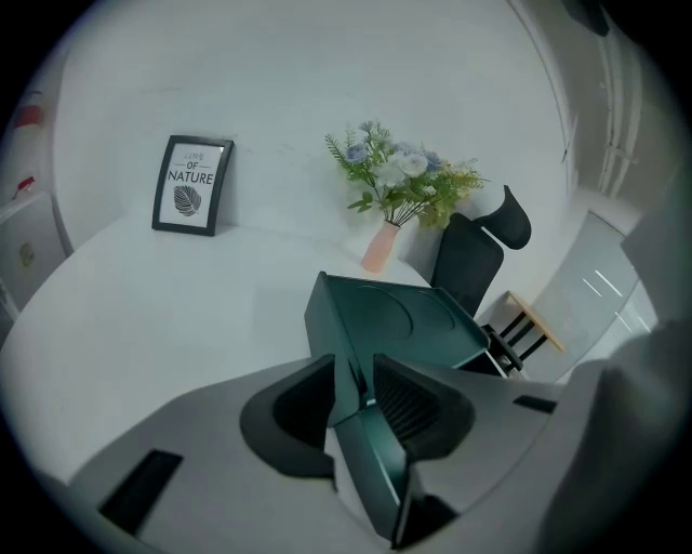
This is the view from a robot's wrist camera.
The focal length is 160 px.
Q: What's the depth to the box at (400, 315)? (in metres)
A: roughly 0.189 m
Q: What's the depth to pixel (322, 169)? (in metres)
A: roughly 0.337 m
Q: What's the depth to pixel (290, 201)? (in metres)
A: roughly 0.360 m
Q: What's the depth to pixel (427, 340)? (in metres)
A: roughly 0.170 m
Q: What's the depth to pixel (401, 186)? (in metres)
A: roughly 0.251 m
